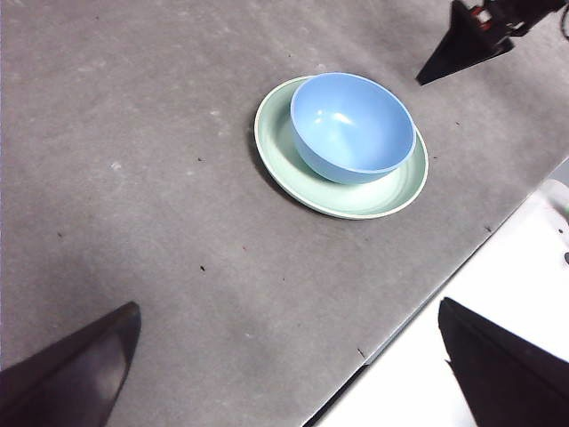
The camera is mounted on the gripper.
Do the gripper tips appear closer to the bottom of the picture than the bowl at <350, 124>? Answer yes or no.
yes
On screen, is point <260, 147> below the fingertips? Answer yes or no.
no
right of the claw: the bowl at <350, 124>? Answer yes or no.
yes
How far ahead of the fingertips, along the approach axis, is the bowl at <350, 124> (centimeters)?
38 centimeters
